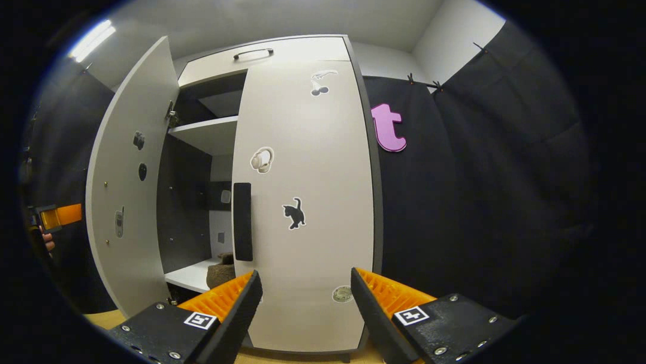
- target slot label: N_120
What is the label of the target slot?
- The target slot label is N_120.
- Which sits further from the lens, the surface at column 204, row 217 or the shoe cabinet at pixel column 265, row 54?
- the surface at column 204, row 217
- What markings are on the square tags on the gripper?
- The square tags have black and white patterns printed on them.
- is the camera less than 15 cm away from the surface at column 348, row 55
Return a boolean.
- false
- So how far away from us is the surface at column 270, row 235 in this picture, in centimetres?
- 29.3 cm
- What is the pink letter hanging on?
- the black curtain
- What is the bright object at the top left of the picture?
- It is a lit ceiling light.
- Depth comparison between the surface at column 436, row 62 and the surface at column 228, row 139: which is farther?
- the surface at column 436, row 62
